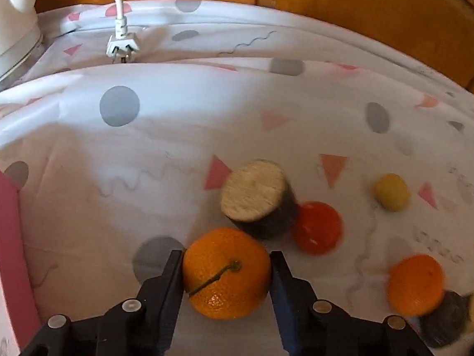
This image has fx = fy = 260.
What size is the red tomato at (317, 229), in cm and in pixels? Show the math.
Actual size ≈ 2.9 cm
Endpoints: (311, 255), (325, 203)
Size in pixels = sqrt((325 - 311)^2 + (255 - 203)^2) = 54 px
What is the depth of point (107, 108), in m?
0.165
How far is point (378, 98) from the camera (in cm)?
19.7
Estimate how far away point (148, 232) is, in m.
0.134
